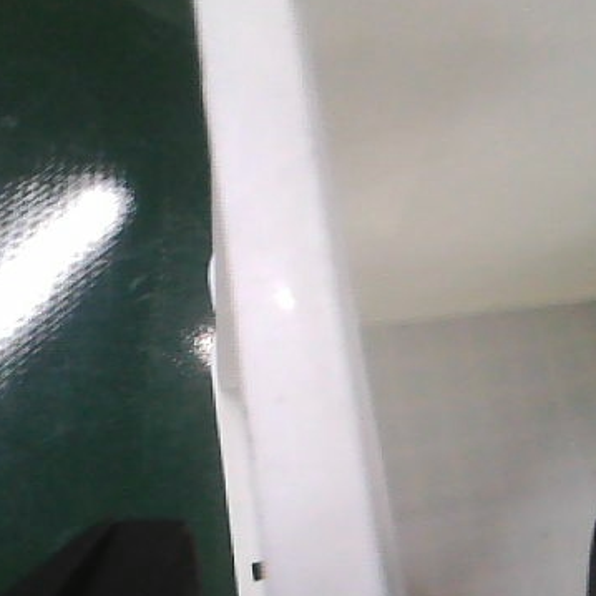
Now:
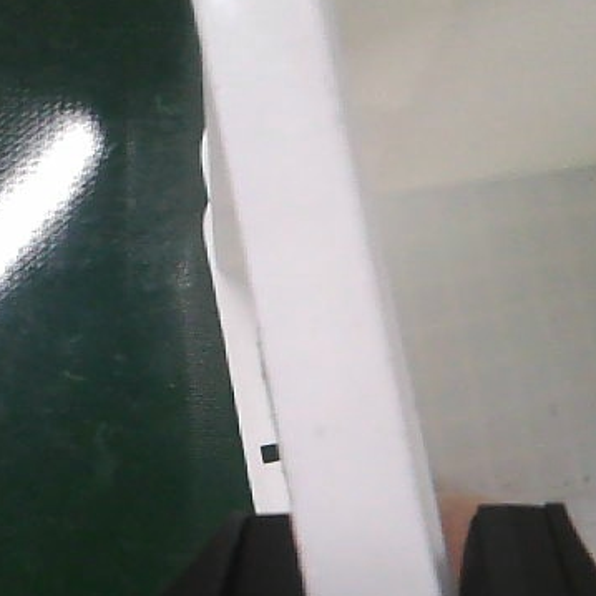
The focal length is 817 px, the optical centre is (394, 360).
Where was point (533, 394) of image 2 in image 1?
[546, 506]
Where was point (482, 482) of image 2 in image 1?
[492, 593]
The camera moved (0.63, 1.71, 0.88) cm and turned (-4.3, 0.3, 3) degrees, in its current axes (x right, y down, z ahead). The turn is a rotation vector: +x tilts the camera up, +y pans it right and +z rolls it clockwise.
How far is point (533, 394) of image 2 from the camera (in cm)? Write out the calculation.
In image 1: (546, 506)
Lens distortion: small
With the camera's turn undone = (546, 506) rotated by (4.3, -0.3, -3) degrees = (546, 435)
Disparity in y = 435 − 394 = 41 px
Pixels from centre = 435 − 360 = 75 px
Depth = (focal length × move down − pixels from centre × move ahead) / disparity = (817 × 1.71 − 75 × 0.88) / 41 = (1397.07 − 66) / 41 = 1331.07 / 41 = 32.5 cm
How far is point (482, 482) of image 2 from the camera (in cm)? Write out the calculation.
In image 1: (492, 593)
Lens distortion: small
With the camera's turn undone = (492, 593) rotated by (4.3, -0.3, -3) degrees = (496, 523)
Disparity in y = 523 − 482 = 41 px
Pixels from centre = 523 − 360 = 163 px
Depth = (focal length × move down − pixels from centre × move ahead) / disparity = (817 × 1.71 − 163 × 0.88) / 41 = (1397.07 − 143.44) / 41 = 1253.63 / 41 = 30.6 cm
